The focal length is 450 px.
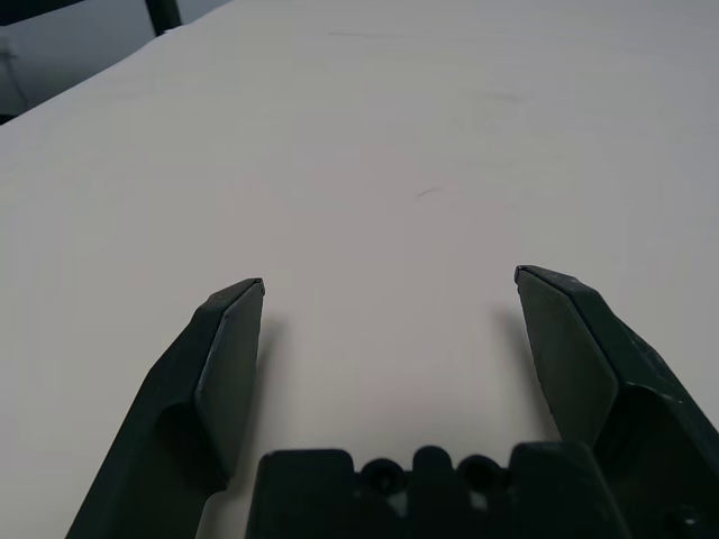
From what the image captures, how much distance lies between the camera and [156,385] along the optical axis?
80 millimetres

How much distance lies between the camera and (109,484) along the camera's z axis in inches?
2.50

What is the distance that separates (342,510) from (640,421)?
54 millimetres

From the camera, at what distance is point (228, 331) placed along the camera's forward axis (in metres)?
0.096

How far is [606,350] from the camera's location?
0.082 metres

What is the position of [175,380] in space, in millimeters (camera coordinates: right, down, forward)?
(-33, 20, 81)

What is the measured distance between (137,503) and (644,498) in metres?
0.081

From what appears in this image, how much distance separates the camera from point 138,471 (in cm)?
6.7

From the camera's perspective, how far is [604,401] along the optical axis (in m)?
0.079

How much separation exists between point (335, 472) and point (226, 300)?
0.056 m

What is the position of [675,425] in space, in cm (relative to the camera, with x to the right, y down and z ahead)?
(4.9, 2.4, 6.8)

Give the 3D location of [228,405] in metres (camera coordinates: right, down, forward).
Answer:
(-0.027, 0.028, 0.092)

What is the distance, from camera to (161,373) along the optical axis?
83 millimetres

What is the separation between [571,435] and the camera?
92 mm

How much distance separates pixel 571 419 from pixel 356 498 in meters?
0.057

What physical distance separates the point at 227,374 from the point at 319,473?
0.040 metres

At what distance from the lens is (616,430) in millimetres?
79

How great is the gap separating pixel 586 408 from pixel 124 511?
8.1 cm
